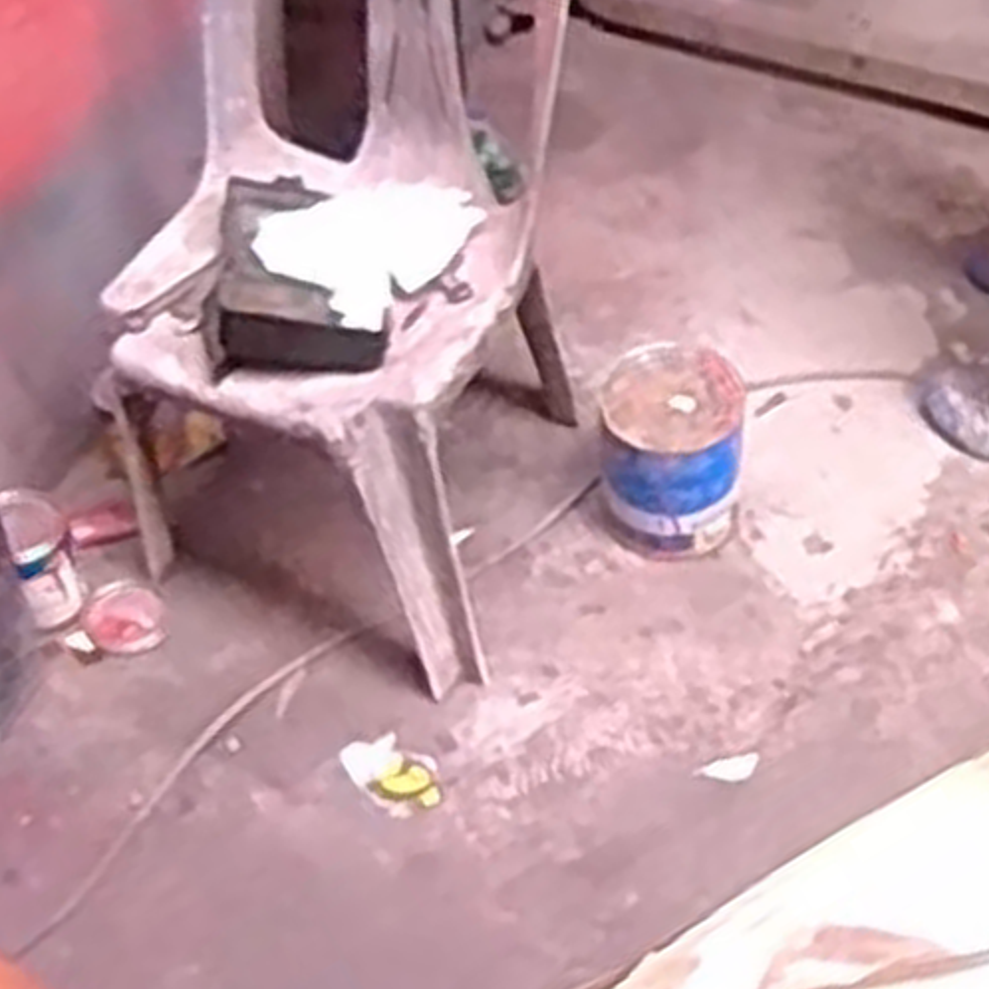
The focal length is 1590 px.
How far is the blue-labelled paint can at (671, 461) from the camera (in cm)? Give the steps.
Opposite edges: (671, 340), (671, 557)
Real size ≈ 24.7 cm
Apparent size = 557 - 340 = 217 px
Depth = focal length × real size / apparent size = 1590 × 24.7 / 217 = 181.0 cm
